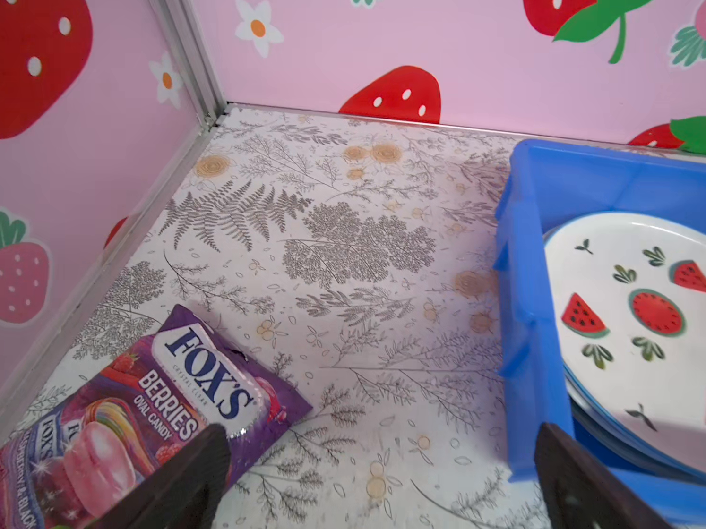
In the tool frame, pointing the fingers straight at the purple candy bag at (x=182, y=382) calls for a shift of 13.8 cm left and 8.1 cm down.
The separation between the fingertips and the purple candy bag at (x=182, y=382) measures 18.9 cm.
